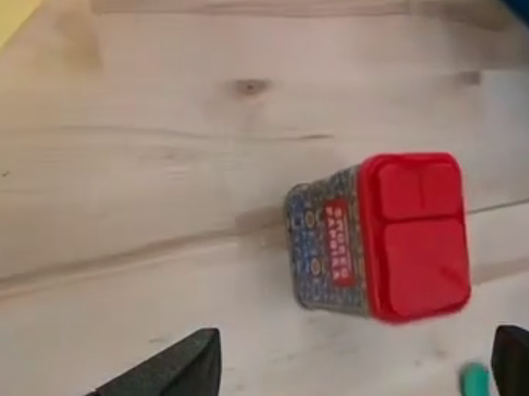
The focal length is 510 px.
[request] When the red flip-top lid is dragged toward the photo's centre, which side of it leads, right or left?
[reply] left
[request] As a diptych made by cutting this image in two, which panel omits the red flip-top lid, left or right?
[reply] left
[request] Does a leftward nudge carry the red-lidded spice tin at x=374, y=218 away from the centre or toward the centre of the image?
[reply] toward the centre
